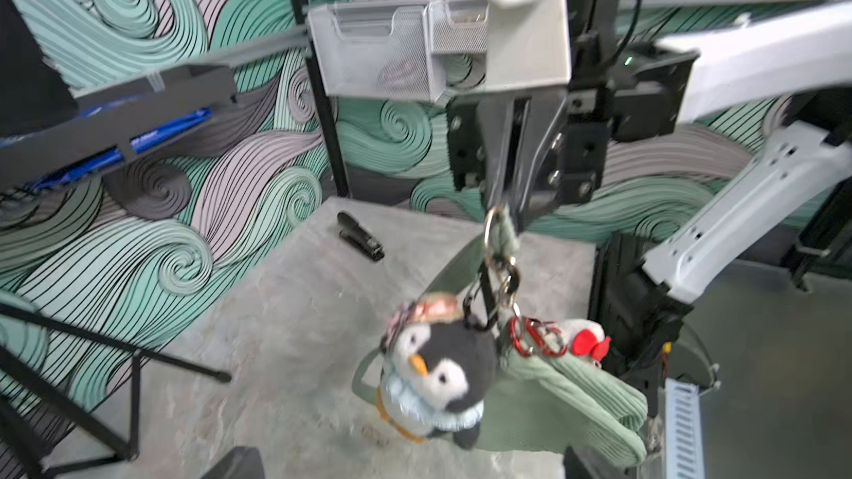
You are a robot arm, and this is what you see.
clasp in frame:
Yes.
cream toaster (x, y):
No cream toaster in this image.
